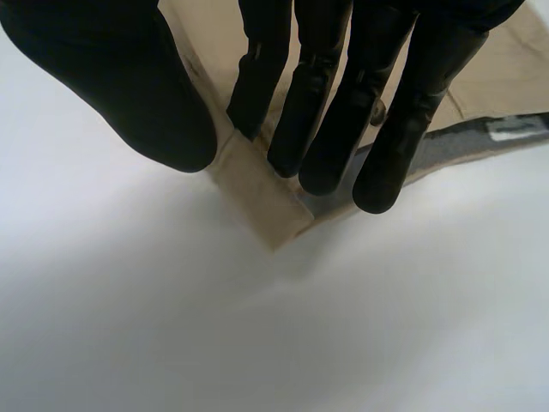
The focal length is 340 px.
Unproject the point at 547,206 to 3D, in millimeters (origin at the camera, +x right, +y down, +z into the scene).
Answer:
(280, 3, 339)

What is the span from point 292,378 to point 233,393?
0.162 ft

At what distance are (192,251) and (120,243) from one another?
0.064 meters

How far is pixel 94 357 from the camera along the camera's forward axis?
27.0 cm

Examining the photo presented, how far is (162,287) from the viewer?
288mm

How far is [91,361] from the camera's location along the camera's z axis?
0.884 ft

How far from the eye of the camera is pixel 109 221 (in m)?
0.300

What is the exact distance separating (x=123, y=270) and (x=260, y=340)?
5.14 inches

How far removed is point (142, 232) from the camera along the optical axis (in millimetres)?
299

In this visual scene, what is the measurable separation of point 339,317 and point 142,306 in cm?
16.7

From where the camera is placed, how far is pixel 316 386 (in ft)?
0.907

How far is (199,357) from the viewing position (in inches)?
10.84

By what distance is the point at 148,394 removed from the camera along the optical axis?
266 millimetres

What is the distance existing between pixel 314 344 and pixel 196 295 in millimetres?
108

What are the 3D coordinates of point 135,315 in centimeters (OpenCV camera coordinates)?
(-11.4, 9.4, 28.1)

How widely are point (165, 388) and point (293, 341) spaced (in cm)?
10.9

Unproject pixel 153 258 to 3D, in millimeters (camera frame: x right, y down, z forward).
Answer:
(-102, 48, 294)

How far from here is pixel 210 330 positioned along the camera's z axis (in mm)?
281
